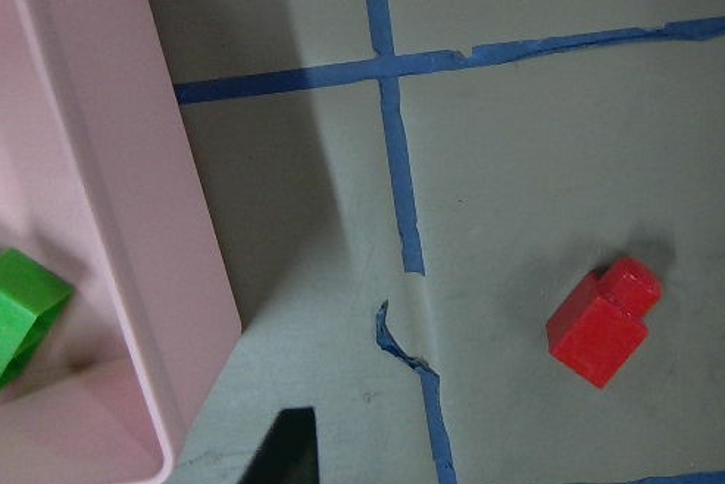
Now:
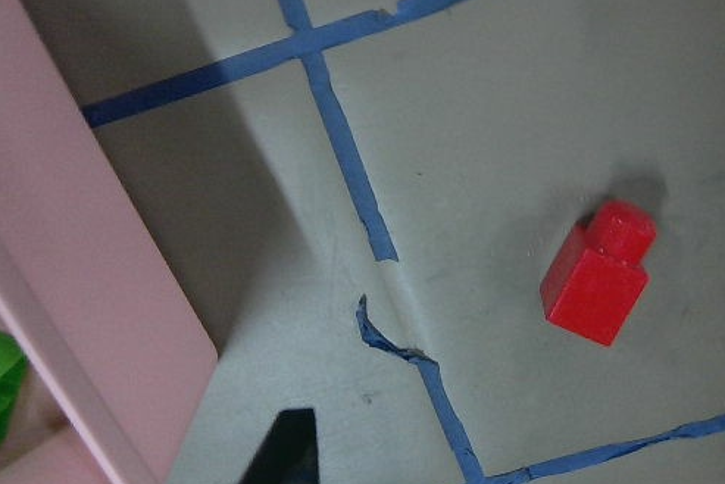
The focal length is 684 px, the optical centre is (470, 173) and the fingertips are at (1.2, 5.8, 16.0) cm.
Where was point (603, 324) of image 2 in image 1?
[599, 368]
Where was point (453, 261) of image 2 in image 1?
[474, 285]
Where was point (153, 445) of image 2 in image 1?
[186, 396]
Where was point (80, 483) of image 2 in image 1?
[96, 426]
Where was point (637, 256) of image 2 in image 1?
[641, 311]
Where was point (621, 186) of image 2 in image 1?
[636, 245]
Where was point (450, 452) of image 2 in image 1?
[432, 462]
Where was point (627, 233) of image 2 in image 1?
[636, 288]
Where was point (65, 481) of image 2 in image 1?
[80, 423]
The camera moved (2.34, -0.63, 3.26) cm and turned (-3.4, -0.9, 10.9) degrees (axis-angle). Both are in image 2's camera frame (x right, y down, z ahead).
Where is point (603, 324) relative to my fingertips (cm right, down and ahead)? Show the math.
In image 1: (599, 368)
Lens distortion: small
Without the rotation = (599, 368) rotated by (3.4, 0.9, -10.9) degrees = (639, 297)
Shift in x = 639 − 603 = 36 px
Pixels from centre = 639 − 470 = 169 px
Depth = (focal length × move right − pixels from centre × move ahead) / shift = (684 × 2.34 − 169 × 3.26) / 36 = (1600.56 − 550.94) / 36 = 1049.62 / 36 = 29.2 cm
Right of the camera = (x − centre x) × depth / focal length = (603 − 470) × 29.2 / 684 = 5.7 cm
Down from the camera = (y − centre y) × depth / focal length = (324 − 173) × 29.2 / 684 = 6.4 cm
From the fingertips = (right, down, depth) − fingertips = (5.7, 6.4, 29.2) − (1.2, 5.8, 16.0) = (4.5, 0.6, 13.2) cm
Between the fingers? no
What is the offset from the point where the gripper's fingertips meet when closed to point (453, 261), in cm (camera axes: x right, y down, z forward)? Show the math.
In image 1: (474, 285)
Lens distortion: small
Without the rotation = (474, 285) rotated by (3.4, 0.9, -10.9) degrees = (502, 240)
Shift in x = 502 − 453 = 49 px
Pixels from centre = 502 − 470 = 32 px
Depth = (focal length × move right − pixels from centre × move ahead) / shift = (684 × 2.34 − 32 × 3.26) / 49 = (1600.56 − 104.32) / 49 = 1496.24 / 49 = 30.5 cm
Right of the camera = (x − centre x) × depth / focal length = (453 − 470) × 30.5 / 684 = -0.8 cm
Down from the camera = (y − centre y) × depth / focal length = (261 − 173) × 30.5 / 684 = 3.9 cm
From the fingertips = (right, down, depth) − fingertips = (-0.8, 3.9, 30.5) − (1.2, 5.8, 16.0) = (-2.0, -1.9, 14.5) cm
Between the fingers? no
